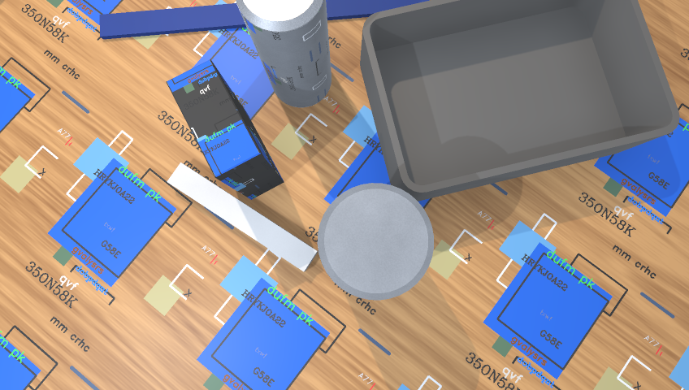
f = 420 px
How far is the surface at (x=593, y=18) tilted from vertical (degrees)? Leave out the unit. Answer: 0
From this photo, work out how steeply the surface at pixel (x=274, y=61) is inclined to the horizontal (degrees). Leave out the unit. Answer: 90
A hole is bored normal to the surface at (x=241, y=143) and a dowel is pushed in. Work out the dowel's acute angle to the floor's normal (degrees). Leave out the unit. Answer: 0
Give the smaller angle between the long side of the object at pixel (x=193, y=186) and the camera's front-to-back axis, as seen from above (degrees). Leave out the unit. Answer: 57
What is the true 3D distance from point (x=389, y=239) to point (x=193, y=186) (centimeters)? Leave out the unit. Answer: 19.0
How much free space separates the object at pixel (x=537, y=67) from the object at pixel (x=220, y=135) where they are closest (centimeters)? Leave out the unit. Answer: 8.8
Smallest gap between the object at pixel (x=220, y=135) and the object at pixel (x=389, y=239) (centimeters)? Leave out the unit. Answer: 5.5
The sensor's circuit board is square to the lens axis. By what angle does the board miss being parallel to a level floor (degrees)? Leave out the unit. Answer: 8
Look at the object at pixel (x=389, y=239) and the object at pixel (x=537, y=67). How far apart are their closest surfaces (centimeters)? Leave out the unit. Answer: 1.6
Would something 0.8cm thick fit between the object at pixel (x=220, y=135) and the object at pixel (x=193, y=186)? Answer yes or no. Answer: no
